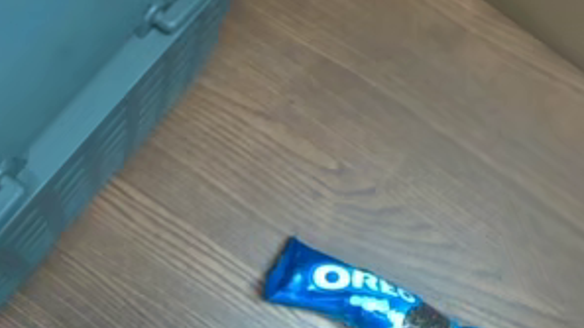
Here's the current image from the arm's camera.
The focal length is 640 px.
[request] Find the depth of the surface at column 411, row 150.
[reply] 24 in
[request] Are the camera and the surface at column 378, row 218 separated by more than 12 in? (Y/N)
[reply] Y
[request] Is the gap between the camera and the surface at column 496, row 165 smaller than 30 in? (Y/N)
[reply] Y
